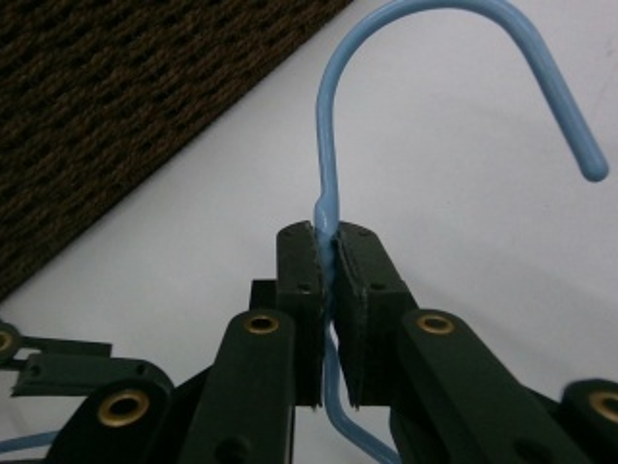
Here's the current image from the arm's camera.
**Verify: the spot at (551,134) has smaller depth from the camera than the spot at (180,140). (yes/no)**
Yes

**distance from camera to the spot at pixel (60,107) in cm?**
19.9 cm

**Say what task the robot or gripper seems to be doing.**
gripping a clothes hanger

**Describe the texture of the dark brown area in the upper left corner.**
woven, ribbed rows

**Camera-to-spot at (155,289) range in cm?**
20.6 cm

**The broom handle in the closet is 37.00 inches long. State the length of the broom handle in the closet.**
The broom handle in the closet is 37.00 inches long.

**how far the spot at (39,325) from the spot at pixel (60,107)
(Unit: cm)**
11.3 cm

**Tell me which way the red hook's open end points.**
The hook is blue; its end points down

